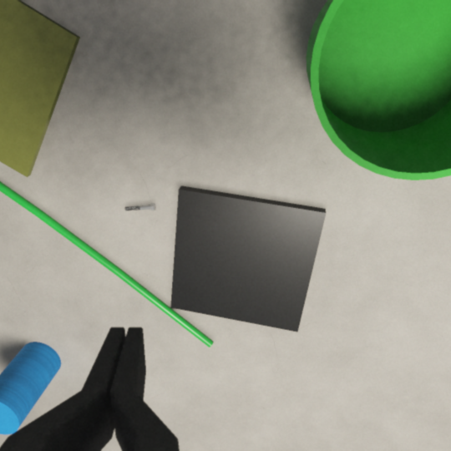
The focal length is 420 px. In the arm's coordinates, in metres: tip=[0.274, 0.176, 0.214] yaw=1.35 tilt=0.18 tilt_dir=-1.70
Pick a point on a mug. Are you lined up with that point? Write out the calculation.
Mug: at (416, 83)
Going straight down, the gripper lands at: (212, 189)
Gap right in the image ≈ 0.112 m
Gap up in the image ≈ 0.070 m
Image right, in the arm's axes = (cos(yaw), sin(yaw)) = (cos(1.35), sin(1.35)) = (0.219, 0.976)
Image up, in the arm's axes = (-sin(yaw), cos(yaw)) = (-0.976, 0.219)
Move = gap right * image right + gap up * image up = 0.112 * (0.219, 0.976) + 0.070 * (-0.976, 0.219) = (-0.044, 0.125) m
Goal = tip + move = (0.274, 0.176) + (-0.044, 0.125) = (0.230, 0.301) m
Distance to move = sqrt((-0.044)^2 + 0.125^2) = 0.133 m
Lined up (within 0.02 m)? 0.133 >= 0.02, so no
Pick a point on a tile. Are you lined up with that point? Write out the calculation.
Tile: at (244, 256)
Going straight down, the gripper lands at: (212, 189)
Gap right in the image ≈ 0.023 m
Gap up in the image ≈ -0.044 m
Image right, in the arm's axes = (cos(yaw), sin(yaw)) = (cos(1.35), sin(1.35)) = (0.219, 0.976)
Image up, in the arm's axes = (-sin(yaw), cos(yaw)) = (-0.976, 0.219)
Move = gap right * image right + gap up * image up = 0.023 * (0.219, 0.976) + (-0.044) * (-0.976, 0.219) = (0.048, 0.013) m
Goal = tip + move = (0.274, 0.176) + (0.048, 0.013) = (0.322, 0.189) m
Distance to move = sqrt(0.048^2 + 0.013^2) = 0.050 m
Lined up (within 0.02 m)? 0.050 >= 0.02, so no
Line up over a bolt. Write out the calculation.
Bolt: at (141, 207)
Going straight down, the gripper lands at: (212, 189)
Gap right in the image ≈ -0.048 m
Gap up in the image ≈ -0.015 m
Image right, in the arm's axes = (cos(yaw), sin(yaw)) = (cos(1.35), sin(1.35)) = (0.219, 0.976)
Image up, in the arm's axes = (-sin(yaw), cos(yaw)) = (-0.976, 0.219)
Move = gap right * image right + gap up * image up = -0.048 * (0.219, 0.976) + (-0.015) * (-0.976, 0.219) = (0.004, -0.050) m
Goal = tip + move = (0.274, 0.176) + (0.004, -0.050) = (0.278, 0.126) m
Distance to move = sqrt(0.004^2 + (-0.050)^2) = 0.050 m
Already lined up (within 0.02 m)? 0.050 >= 0.02, so no
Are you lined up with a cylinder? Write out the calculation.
Cylinder: at (17, 388)
Going straight down, the gripper lands at: (212, 189)
Gap right in the image ≈ -0.142 m
Gap up in the image ≈ -0.153 m
Image right, in the arm's axes = (cos(yaw), sin(yaw)) = (cos(1.35), sin(1.35)) = (0.219, 0.976)
Image up, in the arm's axes = (-sin(yaw), cos(yaw)) = (-0.976, 0.219)
Move = gap right * image right + gap up * image up = -0.142 * (0.219, 0.976) + (-0.153) * (-0.976, 0.219) = (0.118, -0.172) m
Goal = tip + move = (0.274, 0.176) + (0.118, -0.172) = (0.392, 0.004) m
Distance to move = sqrt(0.118^2 + (-0.172)^2) = 0.209 m
Lined up (within 0.02 m)? 0.209 >= 0.02, so no
